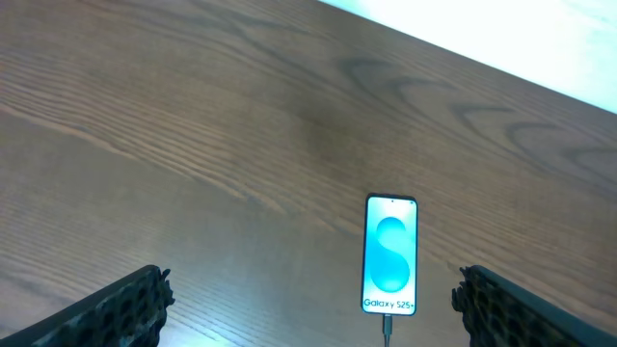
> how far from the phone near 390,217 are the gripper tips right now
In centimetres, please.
36.8 centimetres.
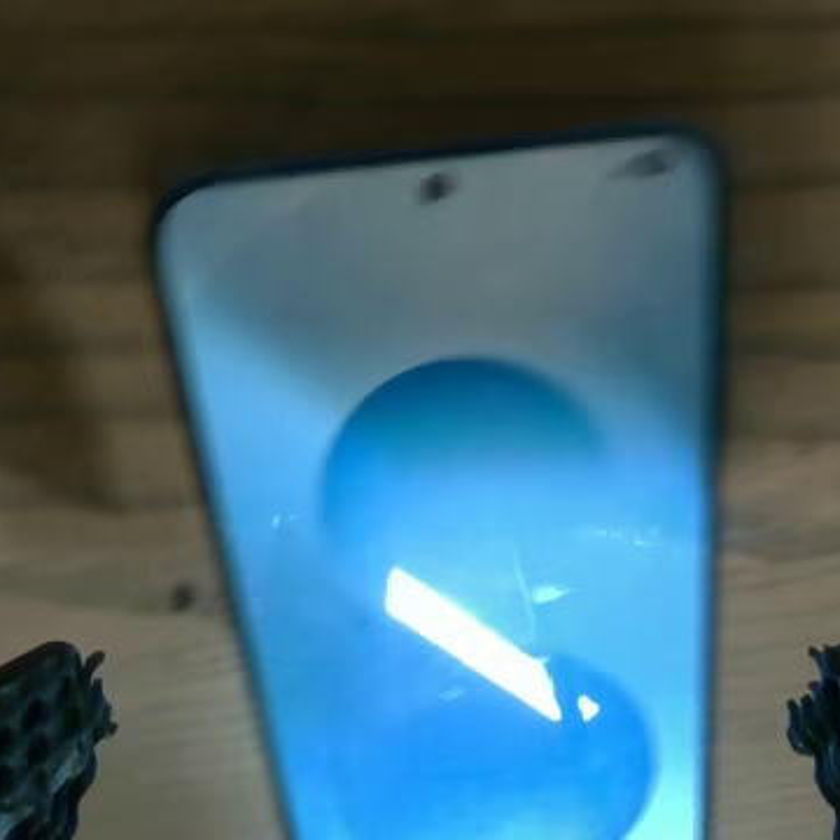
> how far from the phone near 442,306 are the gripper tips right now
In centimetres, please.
4.9 centimetres.
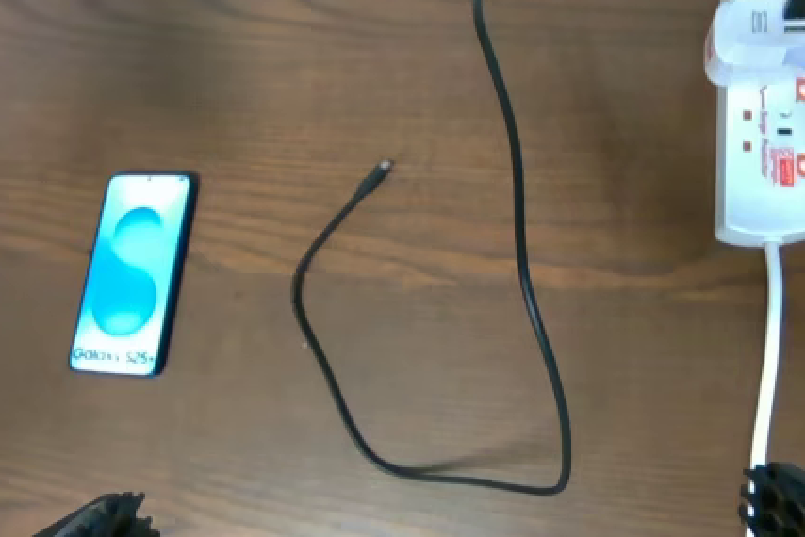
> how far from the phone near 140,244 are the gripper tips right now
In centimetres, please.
43.1 centimetres.
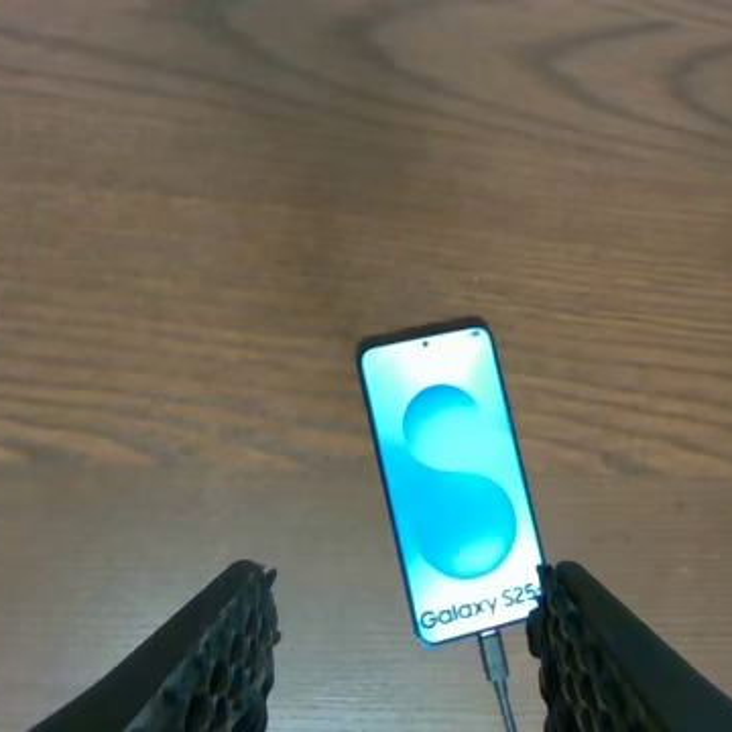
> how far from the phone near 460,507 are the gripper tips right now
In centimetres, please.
25.6 centimetres.
